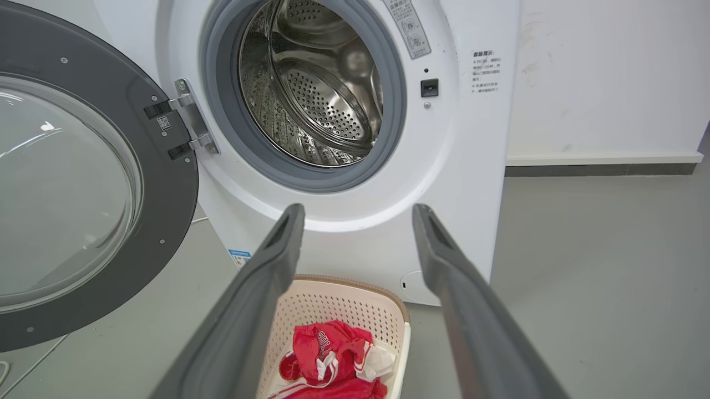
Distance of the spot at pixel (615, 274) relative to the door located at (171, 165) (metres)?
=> Roughly 0.951 metres in a straight line.
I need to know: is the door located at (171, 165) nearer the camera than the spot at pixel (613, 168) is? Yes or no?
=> Yes
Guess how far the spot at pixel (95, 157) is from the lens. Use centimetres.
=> I'd say 38.8 centimetres.
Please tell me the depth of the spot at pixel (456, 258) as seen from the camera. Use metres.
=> Looks like 0.085 metres.
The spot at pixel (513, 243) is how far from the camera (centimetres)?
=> It's about 74.0 centimetres away.
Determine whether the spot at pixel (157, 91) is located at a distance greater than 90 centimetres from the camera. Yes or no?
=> No
